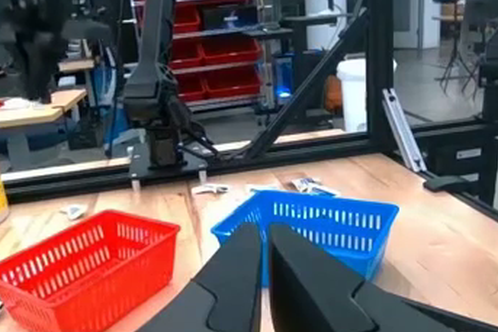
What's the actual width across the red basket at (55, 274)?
~6.2 inches

